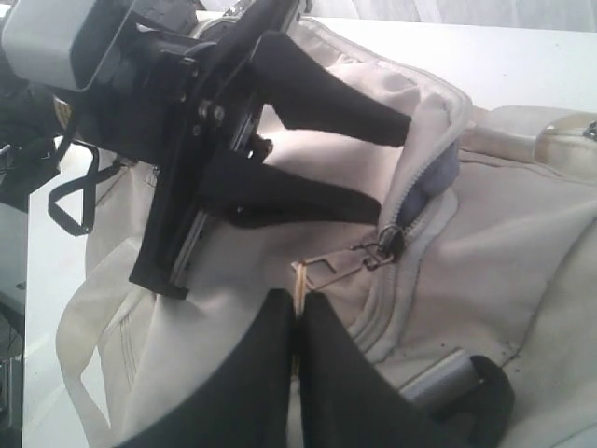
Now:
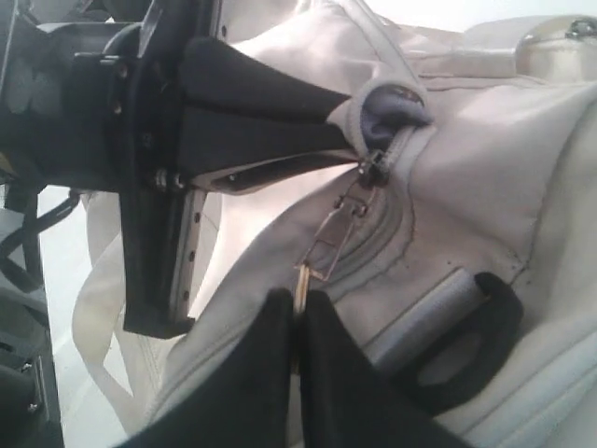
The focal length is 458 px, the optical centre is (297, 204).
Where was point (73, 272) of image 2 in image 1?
[58, 276]
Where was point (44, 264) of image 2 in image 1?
[30, 264]
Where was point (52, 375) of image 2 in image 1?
[21, 380]
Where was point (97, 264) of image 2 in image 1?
[91, 275]
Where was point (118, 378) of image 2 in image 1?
[94, 396]
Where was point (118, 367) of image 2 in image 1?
[95, 386]
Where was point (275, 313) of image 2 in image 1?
on the gripper
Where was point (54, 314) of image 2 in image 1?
[31, 318]
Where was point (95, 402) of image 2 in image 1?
[61, 415]
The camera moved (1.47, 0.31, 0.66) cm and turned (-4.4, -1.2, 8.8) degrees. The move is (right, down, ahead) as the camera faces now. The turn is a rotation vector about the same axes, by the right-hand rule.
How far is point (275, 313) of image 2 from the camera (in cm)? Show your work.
Match in image 1: it moves with the camera, so can't triangulate
Depth ≈ 10.1 cm
